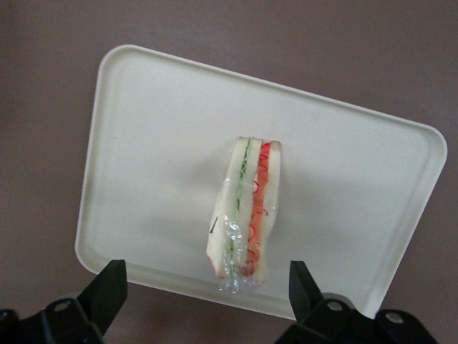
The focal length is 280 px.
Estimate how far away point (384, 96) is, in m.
0.290
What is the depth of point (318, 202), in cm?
31.7
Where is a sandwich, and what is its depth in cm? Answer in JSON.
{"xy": [247, 216], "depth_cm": 24.1}
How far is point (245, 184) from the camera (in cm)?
24.6
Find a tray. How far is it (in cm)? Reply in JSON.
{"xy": [157, 142], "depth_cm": 30.6}
